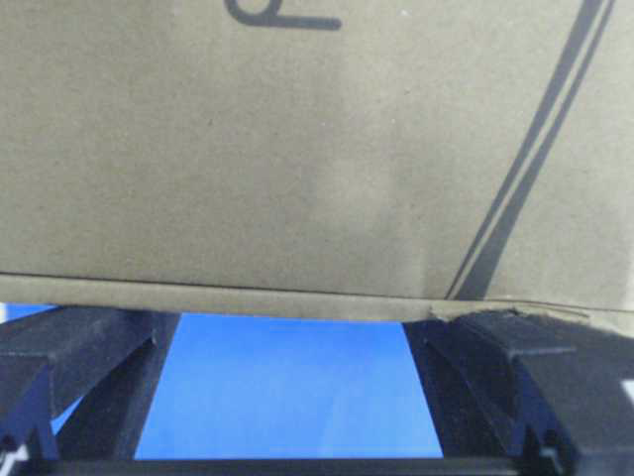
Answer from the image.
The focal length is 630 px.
Prompt: If I'm looking through this camera, how far away is the point at (147, 356)?
Response: 14.0 cm.

Prompt: For this image, is the point at (92, 419) less than 8.8 cm away from the camera? Return a boolean.
Response: False

Prompt: If I'm looking through this camera, how far away is the point at (109, 440)?
Response: 12.0 cm.

Prompt: Along the viewing direction, how far away is the point at (124, 377)?
Response: 13.4 cm.

